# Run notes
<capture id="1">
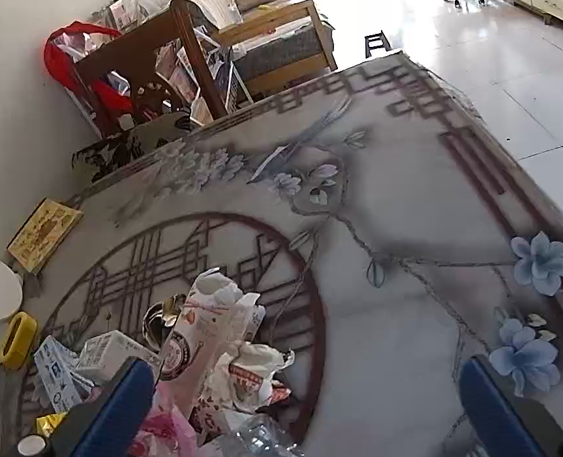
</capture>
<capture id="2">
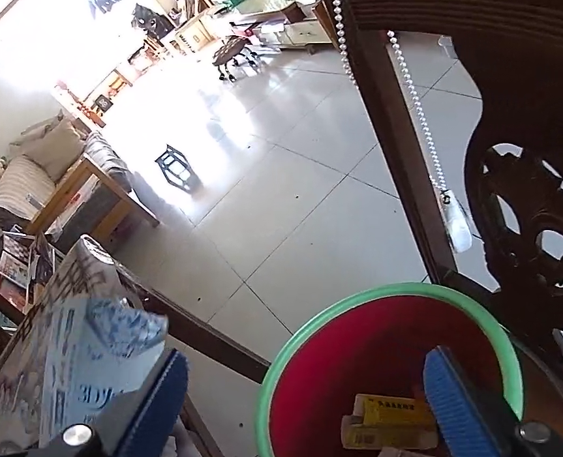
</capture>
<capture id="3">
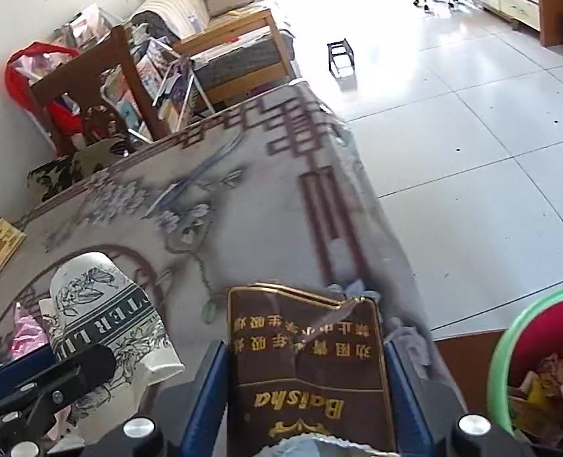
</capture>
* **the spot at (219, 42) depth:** 1987 mm
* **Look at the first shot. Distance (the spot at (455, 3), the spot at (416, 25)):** 523 mm
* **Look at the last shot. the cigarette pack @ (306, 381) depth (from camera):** 105 mm
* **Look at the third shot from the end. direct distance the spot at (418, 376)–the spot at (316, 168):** 291 mm
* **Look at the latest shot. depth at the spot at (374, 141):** 1752 mm
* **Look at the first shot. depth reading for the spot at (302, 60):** 2079 mm
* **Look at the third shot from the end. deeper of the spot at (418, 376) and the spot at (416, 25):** the spot at (416, 25)
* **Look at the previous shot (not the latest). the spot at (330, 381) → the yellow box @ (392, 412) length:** 97 mm
